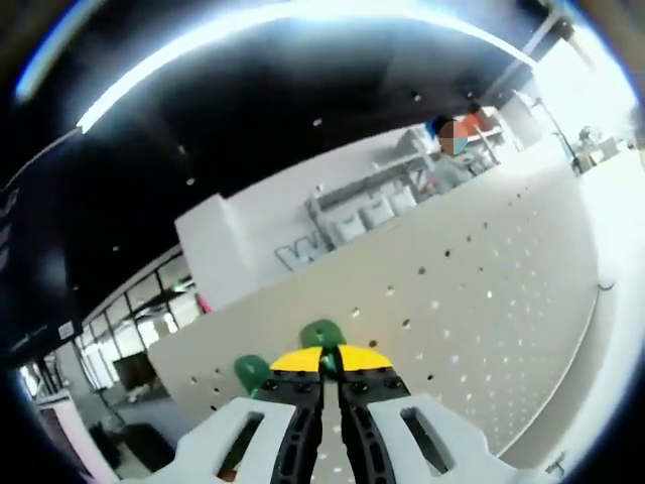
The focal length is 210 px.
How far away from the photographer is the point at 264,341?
118mm

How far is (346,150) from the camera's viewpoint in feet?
9.001

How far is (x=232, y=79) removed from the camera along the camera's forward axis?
1271mm

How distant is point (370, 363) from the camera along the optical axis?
0.084 metres

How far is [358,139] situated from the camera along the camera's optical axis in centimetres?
276.9

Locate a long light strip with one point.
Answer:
[252,20]

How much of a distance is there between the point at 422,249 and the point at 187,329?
0.168 meters

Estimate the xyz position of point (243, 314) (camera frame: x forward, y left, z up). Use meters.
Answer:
(0.120, 0.050, -0.041)

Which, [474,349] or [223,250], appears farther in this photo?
[223,250]

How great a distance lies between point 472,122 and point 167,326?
676.7 centimetres

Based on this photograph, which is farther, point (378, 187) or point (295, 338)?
point (378, 187)

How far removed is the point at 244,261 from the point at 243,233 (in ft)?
1.492

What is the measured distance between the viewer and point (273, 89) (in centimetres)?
157.7

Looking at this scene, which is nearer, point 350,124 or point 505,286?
point 505,286

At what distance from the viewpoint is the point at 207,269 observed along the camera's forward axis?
7.495 feet

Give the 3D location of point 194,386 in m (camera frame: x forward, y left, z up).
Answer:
(0.109, 0.096, -0.102)

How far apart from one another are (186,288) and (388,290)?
357.8cm

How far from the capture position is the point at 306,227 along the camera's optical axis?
8.548ft
